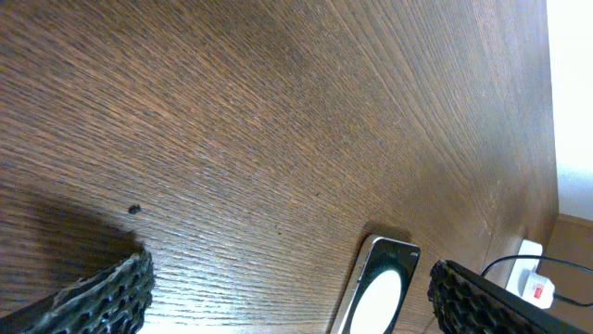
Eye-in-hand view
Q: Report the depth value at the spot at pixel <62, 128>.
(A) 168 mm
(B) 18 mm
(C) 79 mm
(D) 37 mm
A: (C)
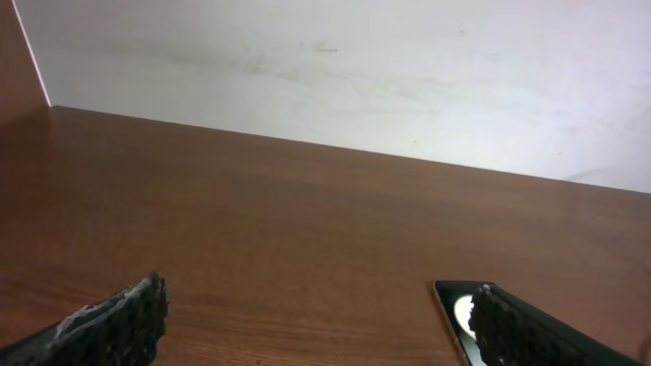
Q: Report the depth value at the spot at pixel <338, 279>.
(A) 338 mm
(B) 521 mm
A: (A)
